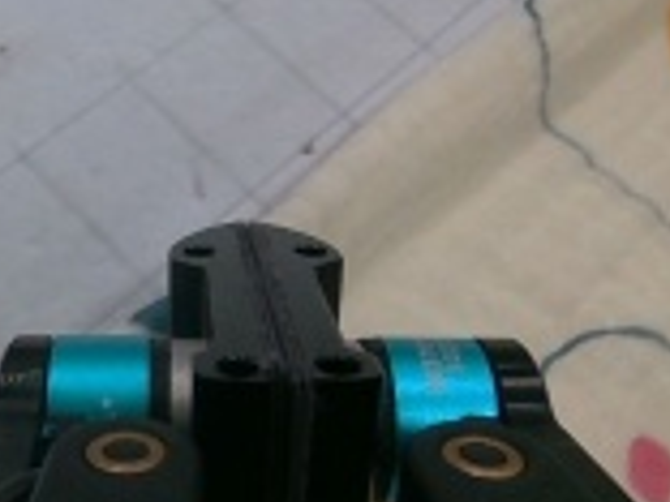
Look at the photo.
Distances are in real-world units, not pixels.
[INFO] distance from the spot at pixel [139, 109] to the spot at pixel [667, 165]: 79 millimeters
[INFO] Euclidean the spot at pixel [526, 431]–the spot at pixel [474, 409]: 5 millimeters
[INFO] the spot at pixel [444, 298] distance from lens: 129 millimeters
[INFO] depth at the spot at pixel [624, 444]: 128 millimeters
